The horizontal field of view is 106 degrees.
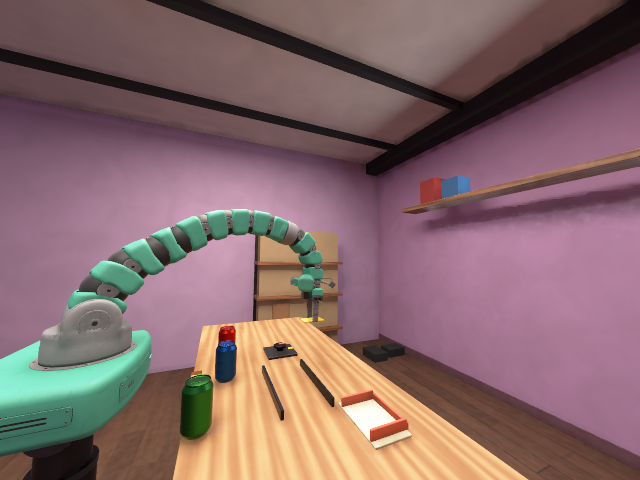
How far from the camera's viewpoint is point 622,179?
1.453m

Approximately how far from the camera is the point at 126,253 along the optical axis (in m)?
0.615

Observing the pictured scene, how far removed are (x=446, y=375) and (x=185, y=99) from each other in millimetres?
3594

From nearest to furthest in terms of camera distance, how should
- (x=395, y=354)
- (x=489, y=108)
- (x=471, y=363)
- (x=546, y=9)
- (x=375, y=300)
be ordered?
(x=546, y=9)
(x=489, y=108)
(x=471, y=363)
(x=395, y=354)
(x=375, y=300)

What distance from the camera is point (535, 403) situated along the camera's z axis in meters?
1.801

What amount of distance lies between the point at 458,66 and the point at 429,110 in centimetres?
53.1

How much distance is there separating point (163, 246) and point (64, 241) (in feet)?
8.131

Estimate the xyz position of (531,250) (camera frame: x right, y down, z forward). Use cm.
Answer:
(164.0, 8.1, 186.0)

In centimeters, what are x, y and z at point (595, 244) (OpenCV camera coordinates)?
(177.7, 2.9, 154.7)

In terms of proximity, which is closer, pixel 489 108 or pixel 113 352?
pixel 113 352

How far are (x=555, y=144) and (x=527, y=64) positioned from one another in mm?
607

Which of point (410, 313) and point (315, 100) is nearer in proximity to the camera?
point (315, 100)

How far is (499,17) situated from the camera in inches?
55.49

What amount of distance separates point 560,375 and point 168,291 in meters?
3.409

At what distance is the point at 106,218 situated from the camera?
2.358 m

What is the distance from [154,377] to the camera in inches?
92.19

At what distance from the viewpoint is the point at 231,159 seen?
9.384ft

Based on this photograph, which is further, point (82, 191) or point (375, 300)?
point (375, 300)

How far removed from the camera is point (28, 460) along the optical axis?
138.3cm

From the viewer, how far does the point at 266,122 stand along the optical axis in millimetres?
2532

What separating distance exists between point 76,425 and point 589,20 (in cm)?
279.2

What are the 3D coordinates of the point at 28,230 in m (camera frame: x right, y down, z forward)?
(-2.595, -0.085, 2.135)

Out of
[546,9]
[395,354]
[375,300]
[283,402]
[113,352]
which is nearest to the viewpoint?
[113,352]
